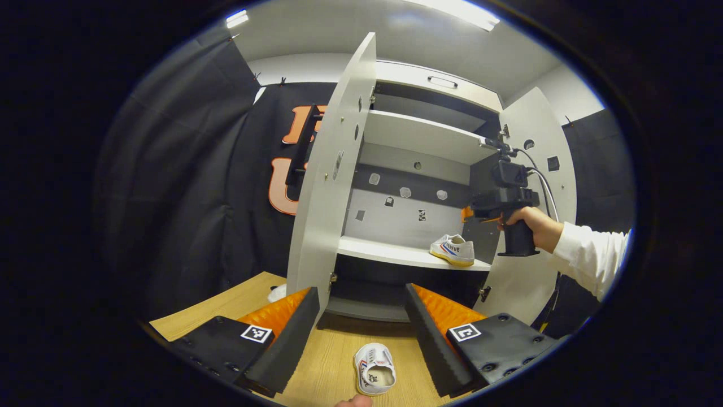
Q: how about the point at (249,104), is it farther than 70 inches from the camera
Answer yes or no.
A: no
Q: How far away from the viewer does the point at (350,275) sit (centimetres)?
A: ~69.9 centimetres
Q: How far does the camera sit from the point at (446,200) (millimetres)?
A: ~707 millimetres
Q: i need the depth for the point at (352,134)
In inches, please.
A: ~12.6 inches
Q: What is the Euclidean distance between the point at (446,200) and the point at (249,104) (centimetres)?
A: ~122.8 centimetres
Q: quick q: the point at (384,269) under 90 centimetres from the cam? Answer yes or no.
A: yes
